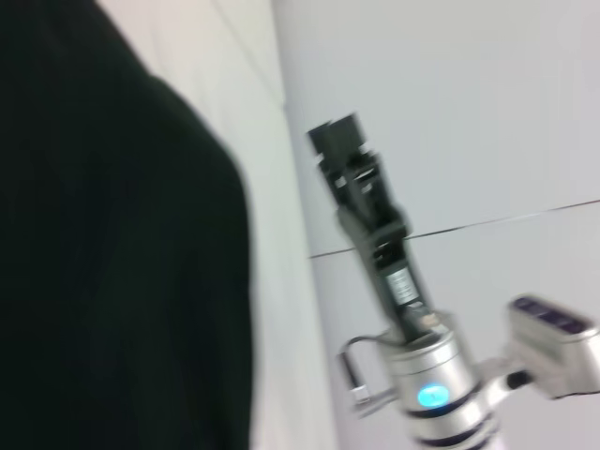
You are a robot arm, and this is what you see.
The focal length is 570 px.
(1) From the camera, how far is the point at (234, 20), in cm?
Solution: 56.8 cm.
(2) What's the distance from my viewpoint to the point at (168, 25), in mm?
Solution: 383 mm.
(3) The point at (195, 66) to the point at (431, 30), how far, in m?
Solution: 0.381 m.
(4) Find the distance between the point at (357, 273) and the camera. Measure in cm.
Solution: 68.7 cm.
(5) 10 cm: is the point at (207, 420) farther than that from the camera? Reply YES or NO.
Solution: YES.
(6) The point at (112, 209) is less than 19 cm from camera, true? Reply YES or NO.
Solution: NO.
